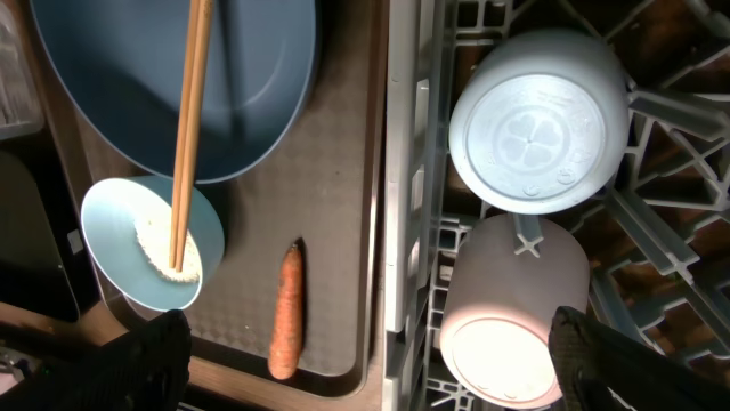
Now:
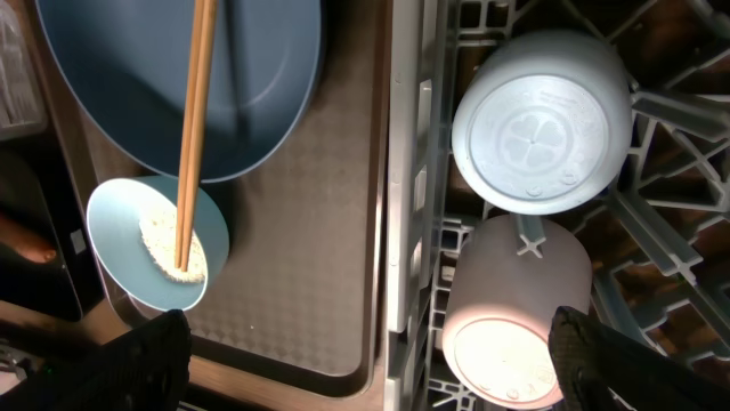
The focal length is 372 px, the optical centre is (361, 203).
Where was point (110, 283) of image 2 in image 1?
[105, 284]
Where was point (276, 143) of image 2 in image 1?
[273, 142]
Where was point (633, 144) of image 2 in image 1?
[630, 143]
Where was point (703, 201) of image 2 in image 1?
[700, 200]
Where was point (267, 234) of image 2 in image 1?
[264, 234]
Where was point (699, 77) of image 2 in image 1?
[696, 76]
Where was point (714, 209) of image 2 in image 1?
[711, 208]
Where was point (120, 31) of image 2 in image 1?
[116, 30]
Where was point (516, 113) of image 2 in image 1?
[513, 112]
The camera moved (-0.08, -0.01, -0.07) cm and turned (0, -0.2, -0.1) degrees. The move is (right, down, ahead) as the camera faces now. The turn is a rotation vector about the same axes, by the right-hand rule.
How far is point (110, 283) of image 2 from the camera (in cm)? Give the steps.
Match in image 1: (105, 284)
Lens distortion: small
With the camera's turn undone = (105, 284) rotated by (0, 0.2, 0.1) degrees = (107, 283)
Disparity in x = 107 - 110 = -3 px, too small to triangulate
Depth by eye ≈ 39.4 cm
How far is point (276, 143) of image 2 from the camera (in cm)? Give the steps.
Match in image 1: (273, 142)
Lens distortion: small
With the camera's turn undone = (273, 142) rotated by (0, 0.2, 0.1) degrees = (274, 142)
Disparity in x = 274 - 276 = -2 px, too small to triangulate
Depth by eye ≈ 21.7 cm
